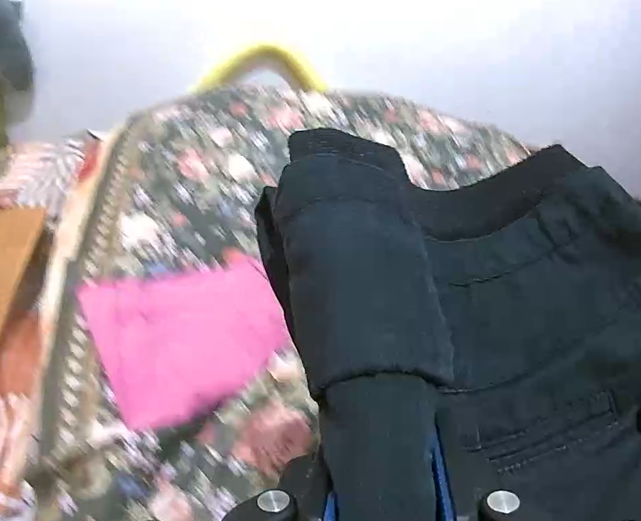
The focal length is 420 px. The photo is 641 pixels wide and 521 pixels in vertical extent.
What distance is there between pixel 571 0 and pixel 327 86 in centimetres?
98.7

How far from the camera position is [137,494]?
288 millimetres

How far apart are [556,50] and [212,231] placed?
1514 mm

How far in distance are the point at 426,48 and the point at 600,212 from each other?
4.545 feet

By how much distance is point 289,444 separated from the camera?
11.46 inches

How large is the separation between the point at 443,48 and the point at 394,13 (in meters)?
0.229

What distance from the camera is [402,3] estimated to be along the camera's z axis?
1.192m

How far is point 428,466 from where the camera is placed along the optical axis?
7.6 cm

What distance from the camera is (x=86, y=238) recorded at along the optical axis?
1.577ft

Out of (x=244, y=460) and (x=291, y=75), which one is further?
(x=291, y=75)

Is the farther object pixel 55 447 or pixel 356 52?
pixel 356 52

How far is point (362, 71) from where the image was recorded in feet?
4.464

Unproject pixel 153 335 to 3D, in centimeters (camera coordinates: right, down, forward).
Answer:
(-17.0, 7.0, 39.5)

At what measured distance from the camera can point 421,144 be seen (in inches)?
25.42

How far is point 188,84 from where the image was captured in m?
1.307

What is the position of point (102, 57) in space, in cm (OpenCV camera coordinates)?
(-76.1, -70.2, 116.7)

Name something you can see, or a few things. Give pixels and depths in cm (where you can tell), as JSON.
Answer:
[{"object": "black pants", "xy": [524, 314]}, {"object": "pink cloth", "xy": [183, 342], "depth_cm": 39.9}, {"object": "floral bedspread", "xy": [198, 197], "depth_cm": 55.4}]

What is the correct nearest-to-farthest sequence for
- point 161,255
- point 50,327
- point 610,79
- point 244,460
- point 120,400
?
point 244,460 → point 120,400 → point 50,327 → point 161,255 → point 610,79
